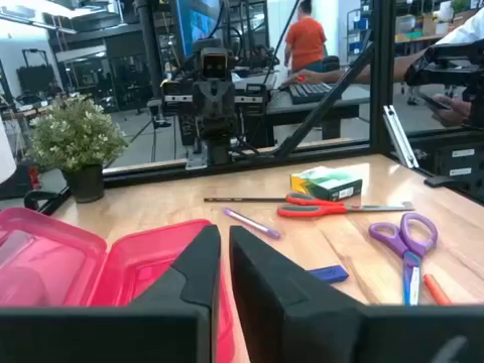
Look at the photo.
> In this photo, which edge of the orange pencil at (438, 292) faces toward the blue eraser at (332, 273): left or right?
Left
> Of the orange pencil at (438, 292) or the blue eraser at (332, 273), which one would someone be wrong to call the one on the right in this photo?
The blue eraser
